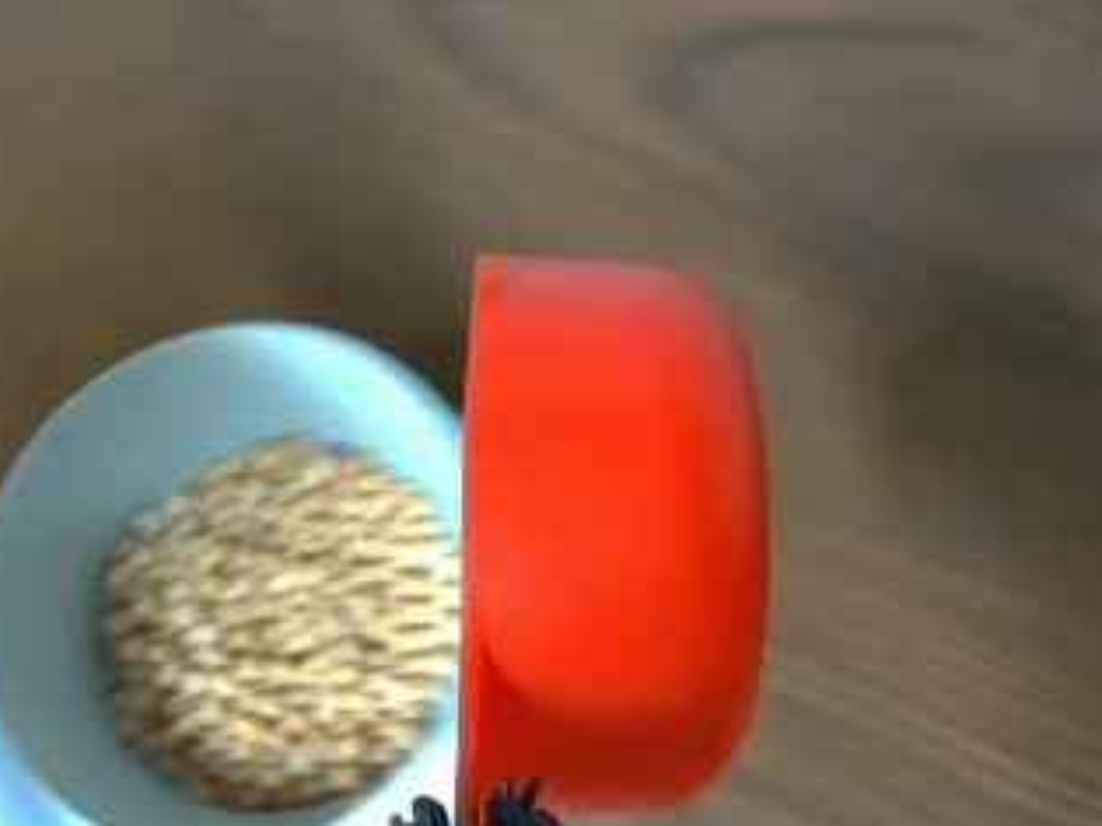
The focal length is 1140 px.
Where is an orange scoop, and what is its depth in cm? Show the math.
Position in the image: (617, 481)
Endpoints: (462, 545), (763, 549)
Size in the image = √((763 − 462)² + (549 − 545)²) = 301 px
Physical size ≈ 2.8 cm
Depth = focal length × physical size / size in the image = 1140 × 2.8 / 301 = 10.6 cm
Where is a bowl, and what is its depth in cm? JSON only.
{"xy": [236, 386], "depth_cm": 27.7}
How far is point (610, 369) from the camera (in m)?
0.107
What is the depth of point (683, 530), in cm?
10.1
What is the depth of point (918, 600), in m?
0.303
